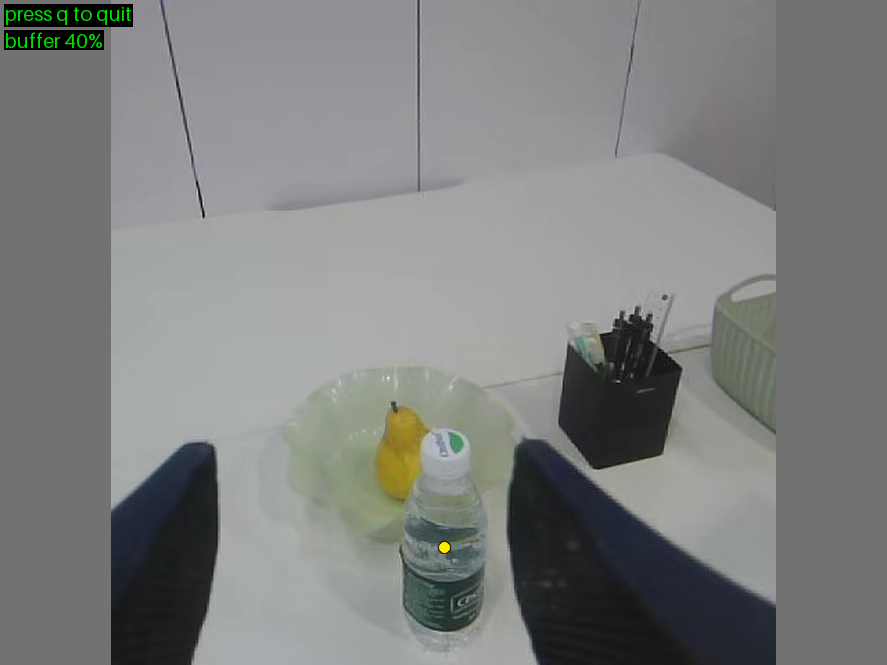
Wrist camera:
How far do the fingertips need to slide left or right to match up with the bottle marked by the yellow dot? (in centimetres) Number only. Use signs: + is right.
+6
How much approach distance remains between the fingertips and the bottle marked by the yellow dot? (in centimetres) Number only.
27
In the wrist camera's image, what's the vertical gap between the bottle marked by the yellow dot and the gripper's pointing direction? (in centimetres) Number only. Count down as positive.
+24
